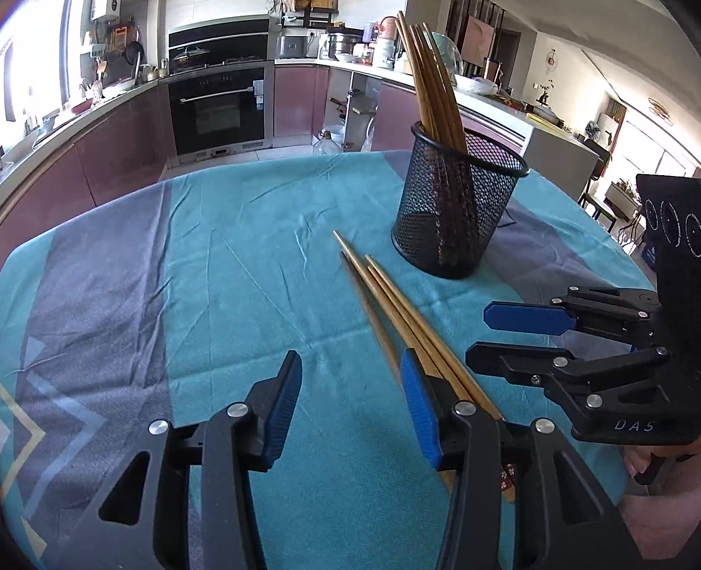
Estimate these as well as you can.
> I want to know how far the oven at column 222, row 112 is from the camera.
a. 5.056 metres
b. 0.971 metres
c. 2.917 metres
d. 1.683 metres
d
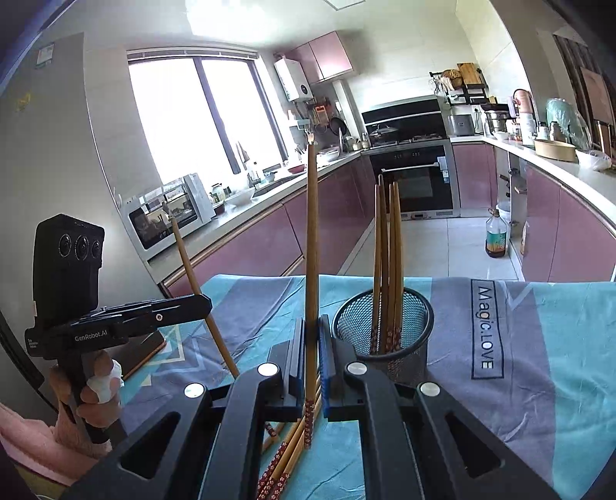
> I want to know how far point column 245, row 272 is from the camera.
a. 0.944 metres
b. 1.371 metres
a
